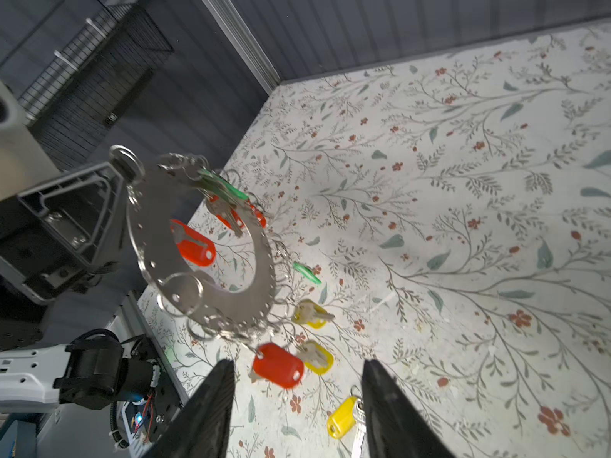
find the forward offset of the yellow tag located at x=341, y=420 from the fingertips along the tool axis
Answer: The yellow tag located at x=341, y=420: 10.5 centimetres.
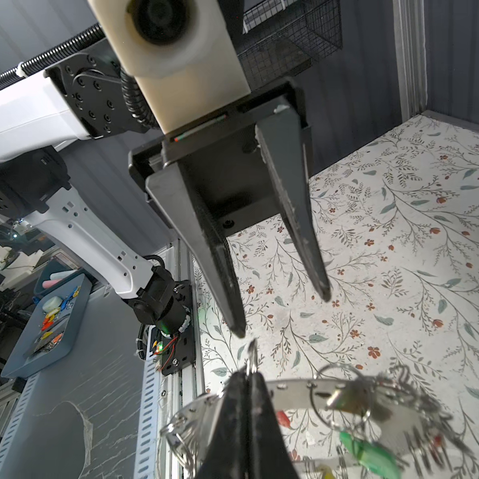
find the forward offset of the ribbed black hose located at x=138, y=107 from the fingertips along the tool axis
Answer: The ribbed black hose located at x=138, y=107: 16.3 centimetres.
